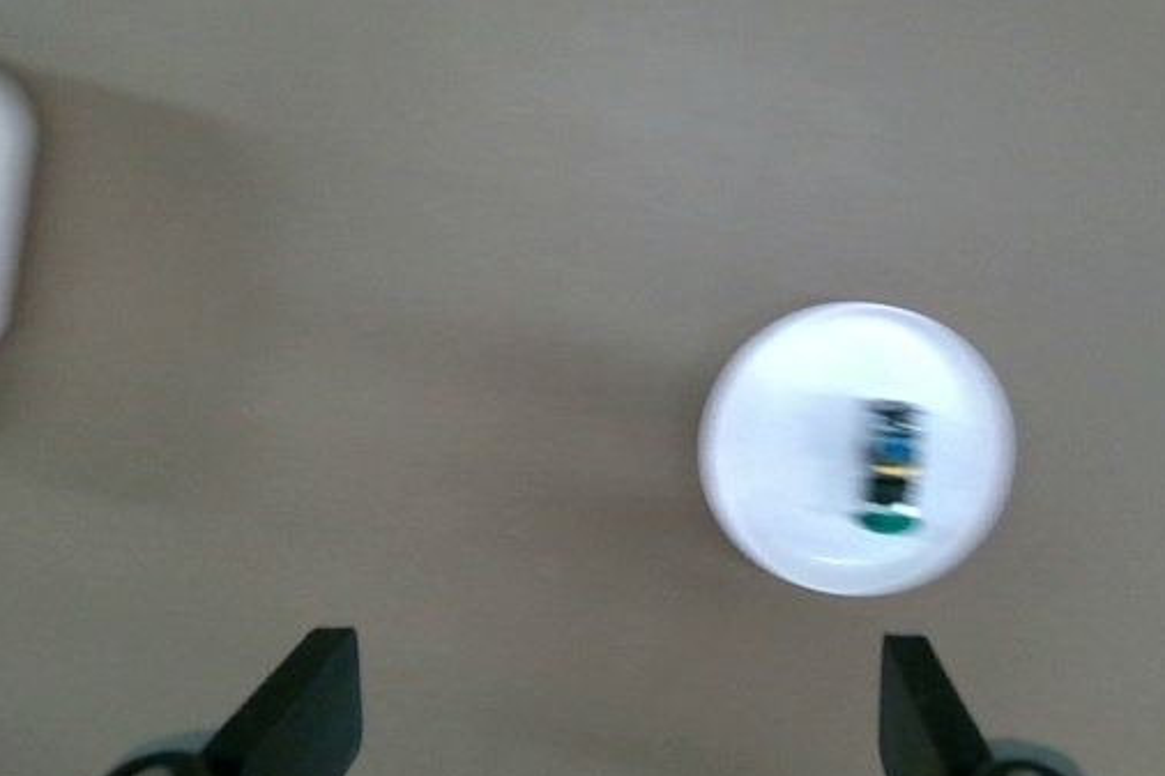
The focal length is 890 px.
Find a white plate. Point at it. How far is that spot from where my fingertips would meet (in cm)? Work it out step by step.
Where the fingertips would meet: pixel (628, 655), depth ≈ 16.4 cm
White plate: pixel (781, 420), depth ≈ 55.9 cm
Forward = object depth - fingertip depth = 55.9 - 16.4 = 39.5 cm
Right of the fingertips ≈ 7.0 cm
Down from the fingertips ≈ -0.4 cm
Total distance = √(forward² + right² + down²) = √(39.5² + 7.0² + (-0.4)²) = 40.1 cm
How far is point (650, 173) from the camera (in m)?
0.55
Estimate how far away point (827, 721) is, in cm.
58.6
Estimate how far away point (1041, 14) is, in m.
0.54
